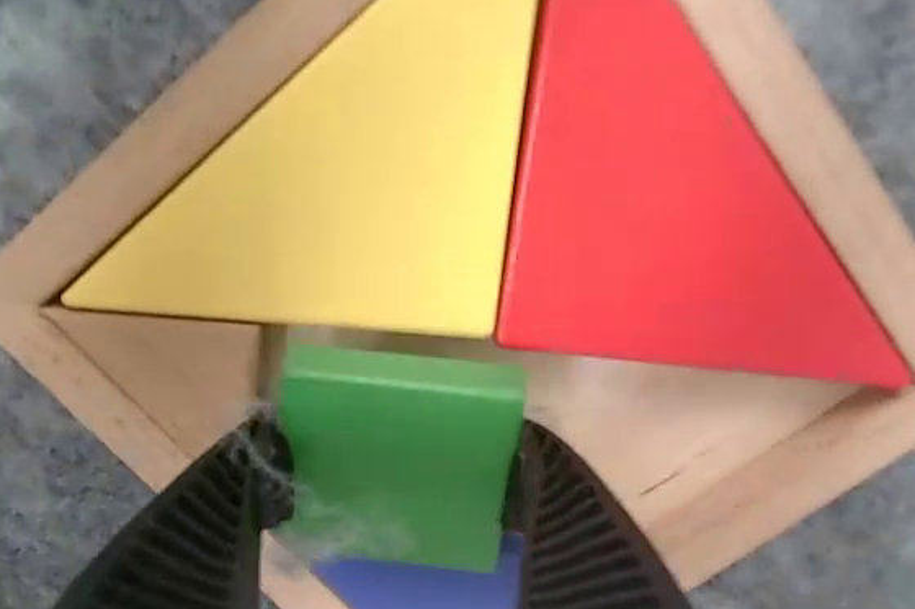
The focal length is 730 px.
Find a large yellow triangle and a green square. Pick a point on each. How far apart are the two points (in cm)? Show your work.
Large yellow triangle: pixel (350, 209), depth ~ 11.3 cm
Green square: pixel (404, 440), depth ~ 11.1 cm
Offset in the image plane ~ 3.6 cm
Depth offset = 11.3 - 11.1 = 0.2 cm
Distance = sqrt(offset in the image plane**2 + depth offset**2) = sqrt(3.6**2 + 0.2**2) = 3.6 cm
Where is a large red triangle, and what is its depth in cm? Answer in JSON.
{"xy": [665, 244], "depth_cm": 11.6}
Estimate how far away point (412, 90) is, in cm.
10.9
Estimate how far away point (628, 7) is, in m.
0.107
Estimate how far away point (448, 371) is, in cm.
11.0
